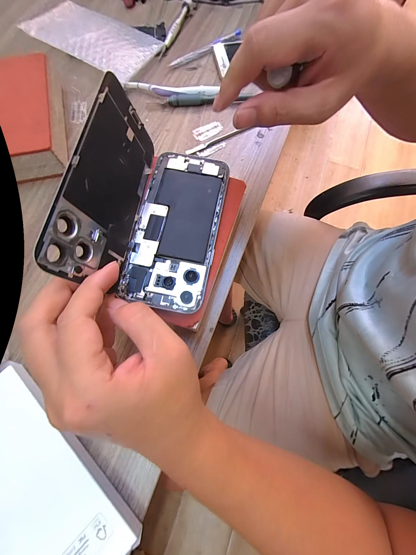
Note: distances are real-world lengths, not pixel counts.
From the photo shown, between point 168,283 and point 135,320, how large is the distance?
5.5 centimetres

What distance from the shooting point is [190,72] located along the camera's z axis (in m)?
0.340

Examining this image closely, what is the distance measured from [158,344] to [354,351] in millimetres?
275

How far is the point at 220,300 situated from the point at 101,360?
0.451ft

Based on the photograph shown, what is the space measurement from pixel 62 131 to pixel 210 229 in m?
0.250

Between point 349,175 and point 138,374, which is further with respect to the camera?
point 349,175

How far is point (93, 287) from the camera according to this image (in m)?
0.149

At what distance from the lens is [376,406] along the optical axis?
29.2 centimetres

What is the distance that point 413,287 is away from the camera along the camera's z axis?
0.702 feet

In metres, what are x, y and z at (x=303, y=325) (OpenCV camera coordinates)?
(0.165, 0.083, 0.388)

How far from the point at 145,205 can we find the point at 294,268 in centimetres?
31.1

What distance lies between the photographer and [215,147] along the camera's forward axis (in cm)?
29.6

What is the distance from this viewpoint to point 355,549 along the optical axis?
0.175 m

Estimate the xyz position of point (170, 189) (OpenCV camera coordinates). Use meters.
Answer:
(-0.037, -0.089, 0.226)

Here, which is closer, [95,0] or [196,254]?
[196,254]

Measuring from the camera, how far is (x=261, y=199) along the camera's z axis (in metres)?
0.274

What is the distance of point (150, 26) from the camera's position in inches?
14.50

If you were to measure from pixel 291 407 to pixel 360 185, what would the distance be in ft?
1.384

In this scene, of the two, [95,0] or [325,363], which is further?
[95,0]

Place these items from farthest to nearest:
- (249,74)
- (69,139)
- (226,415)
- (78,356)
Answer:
(226,415), (69,139), (249,74), (78,356)

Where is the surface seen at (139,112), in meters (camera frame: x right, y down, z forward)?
(-0.095, -0.232, 0.314)

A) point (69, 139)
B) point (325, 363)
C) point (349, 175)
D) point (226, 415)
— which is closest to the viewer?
point (69, 139)

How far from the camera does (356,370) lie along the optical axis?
298 mm
